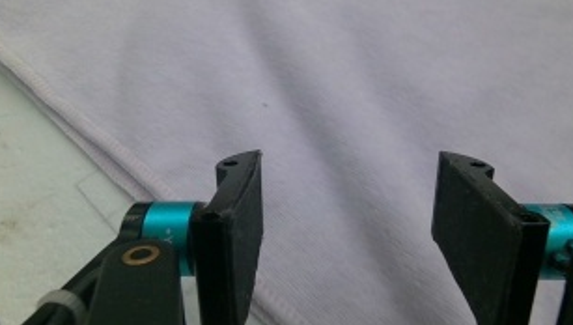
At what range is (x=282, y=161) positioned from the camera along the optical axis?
0.179 m

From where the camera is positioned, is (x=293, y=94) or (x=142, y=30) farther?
(x=142, y=30)

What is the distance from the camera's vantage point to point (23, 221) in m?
0.162

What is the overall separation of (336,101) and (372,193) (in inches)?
2.24

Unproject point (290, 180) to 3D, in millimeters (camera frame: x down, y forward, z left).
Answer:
(8, 173, -2)

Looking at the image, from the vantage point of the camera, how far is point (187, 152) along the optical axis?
0.183 metres

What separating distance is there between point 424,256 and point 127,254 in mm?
114

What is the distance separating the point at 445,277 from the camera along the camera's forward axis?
14.4cm

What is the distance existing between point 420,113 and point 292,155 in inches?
2.77

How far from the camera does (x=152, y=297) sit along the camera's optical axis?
60 millimetres

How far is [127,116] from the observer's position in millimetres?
197

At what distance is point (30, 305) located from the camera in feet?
0.463

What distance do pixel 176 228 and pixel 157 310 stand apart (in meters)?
0.024

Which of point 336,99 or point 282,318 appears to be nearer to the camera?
point 282,318

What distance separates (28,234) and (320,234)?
4.37 inches

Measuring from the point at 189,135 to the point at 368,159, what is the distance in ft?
0.272

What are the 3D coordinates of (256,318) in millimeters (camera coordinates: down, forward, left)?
(53, 137, 10)

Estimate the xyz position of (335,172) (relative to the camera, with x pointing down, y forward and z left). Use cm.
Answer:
(0.4, 17.5, -2.1)

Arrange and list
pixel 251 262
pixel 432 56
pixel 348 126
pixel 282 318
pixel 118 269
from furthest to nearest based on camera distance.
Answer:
pixel 432 56, pixel 348 126, pixel 282 318, pixel 251 262, pixel 118 269

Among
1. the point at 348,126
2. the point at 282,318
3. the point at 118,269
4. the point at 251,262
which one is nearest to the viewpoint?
the point at 118,269

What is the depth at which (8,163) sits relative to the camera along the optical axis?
0.589 feet

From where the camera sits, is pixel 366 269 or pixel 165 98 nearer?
pixel 366 269

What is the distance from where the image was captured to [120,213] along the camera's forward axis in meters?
0.163
